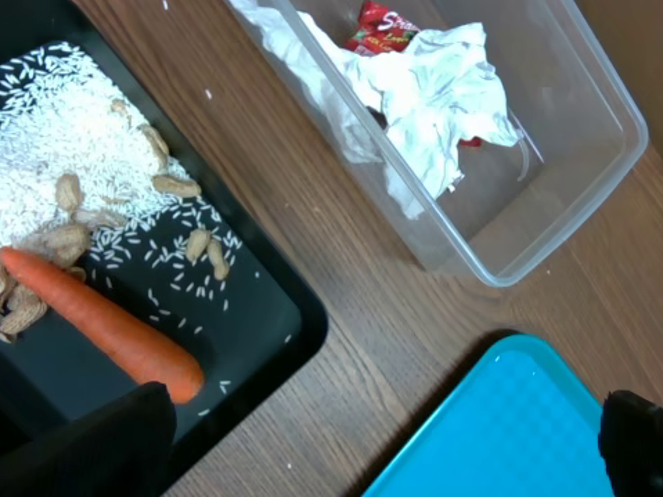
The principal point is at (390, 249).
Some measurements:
Give the position of the carrot in the camera frame (x right, y down, z forward), in centimetres.
(-14.4, 6.1, 26.4)
